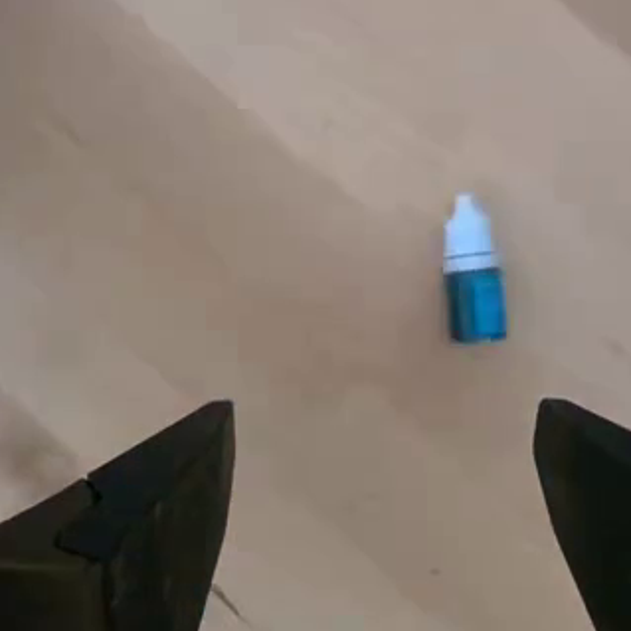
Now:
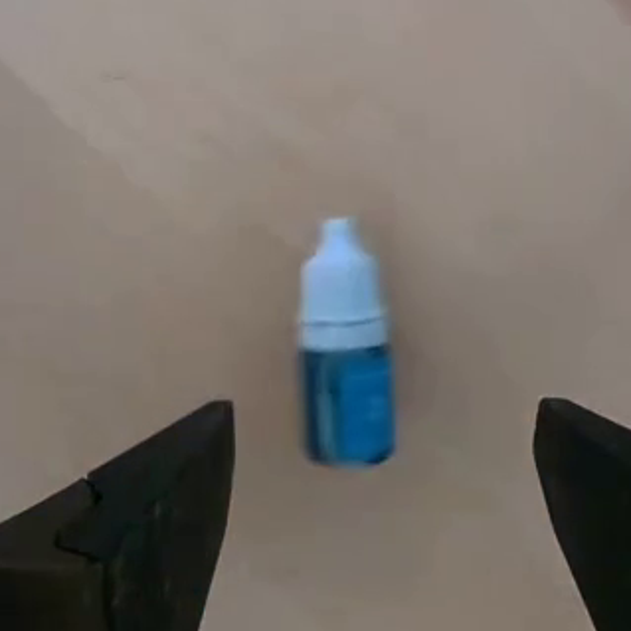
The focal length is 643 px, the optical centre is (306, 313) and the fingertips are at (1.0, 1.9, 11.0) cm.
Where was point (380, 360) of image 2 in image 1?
[495, 275]
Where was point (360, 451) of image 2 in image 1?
[488, 331]
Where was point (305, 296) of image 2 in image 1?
[446, 242]
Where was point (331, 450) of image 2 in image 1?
[468, 333]
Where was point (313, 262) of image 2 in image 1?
[451, 222]
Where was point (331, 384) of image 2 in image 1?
[465, 293]
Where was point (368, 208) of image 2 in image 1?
[488, 193]
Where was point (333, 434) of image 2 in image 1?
[469, 322]
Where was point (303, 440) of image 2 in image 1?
[449, 330]
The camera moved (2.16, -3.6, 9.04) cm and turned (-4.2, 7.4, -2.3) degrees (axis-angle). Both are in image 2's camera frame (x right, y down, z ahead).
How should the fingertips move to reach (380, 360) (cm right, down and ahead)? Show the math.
In image 1: (495, 275)
Lens distortion: small
Without the rotation = (495, 275) rotated by (4.2, -7.4, 2.3) degrees = (411, 235)
Parallax in y = 235 − 360 = -125 px
Pixels from centre = 235 − 313 = -78 px
Depth = (focal length × move down − pixels from centre × move ahead) ÷ parallax = (643 × (-3.6) − (-78) × 9.04) ÷ (-125) = (-2314.8 − (-705.12)) ÷ (-125) = -1609.68 ÷ (-125) = 12.9 cm
Right of the camera = (x − centre x) × depth ÷ focal length = (380 − 306) × 12.9 ÷ 643 = 1.5 cm
Down from the camera = (y − centre y) × depth ÷ focal length = (360 − 313) × 12.9 ÷ 643 = 0.9 cm
From the fingertips = (right, down, depth) − fingertips = (1.5, 0.9, 12.9) − (1.0, 1.9, 11.0) = (0.5, -1.0, 1.9) cm
Is that point where the fingertips would close? no
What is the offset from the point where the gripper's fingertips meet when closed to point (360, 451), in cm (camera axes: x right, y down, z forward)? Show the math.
In image 1: (488, 331)
Lens distortion: small
Without the rotation = (488, 331) rotated by (4.2, -7.4, 2.3) degrees = (401, 289)
Parallax in y = 289 − 451 = -162 px
Pixels from centre = 289 − 313 = -24 px
Depth = (focal length × move down − pixels from centre × move ahead) ÷ parallax = (643 × (-3.6) − (-24) × 9.04) ÷ (-162) = (-2314.8 − (-216.96)) ÷ (-162) = -2097.84 ÷ (-162) = 12.9 cm
Right of the camera = (x − centre x) × depth ÷ focal length = (360 − 306) × 12.9 ÷ 643 = 1.1 cm
Down from the camera = (y − centre y) × depth ÷ focal length = (451 − 313) × 12.9 ÷ 643 = 2.8 cm
From the fingertips = (right, down, depth) − fingertips = (1.1, 2.8, 12.9) − (1.0, 1.9, 11.0) = (0.1, 0.9, 1.9) cm
Is that point where the fingertips would close? no
